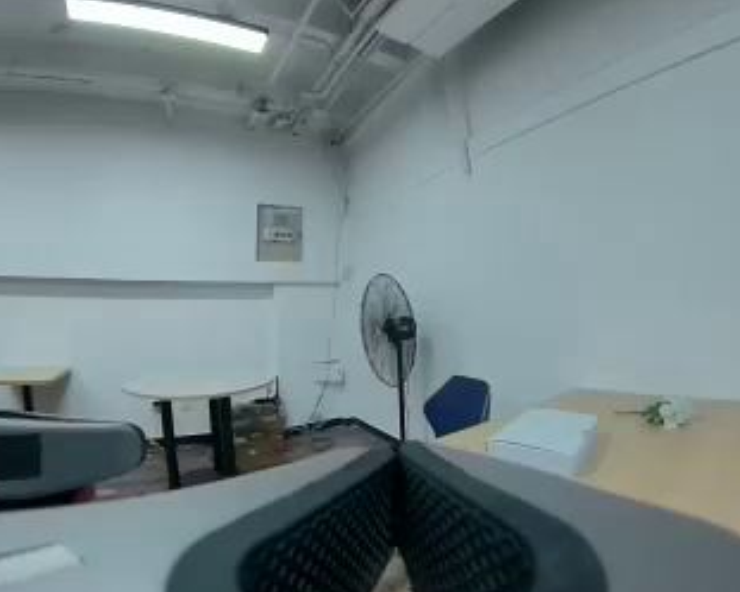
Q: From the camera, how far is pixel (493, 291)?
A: 6.6 ft
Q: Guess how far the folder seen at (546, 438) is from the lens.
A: 2.8 ft
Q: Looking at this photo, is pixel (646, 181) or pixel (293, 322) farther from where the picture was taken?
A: pixel (293, 322)
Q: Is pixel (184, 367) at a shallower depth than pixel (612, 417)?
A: no
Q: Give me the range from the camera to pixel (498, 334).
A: 6.5 ft
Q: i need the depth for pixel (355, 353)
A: 11.2 ft
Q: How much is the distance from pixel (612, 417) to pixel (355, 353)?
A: 8.3 ft
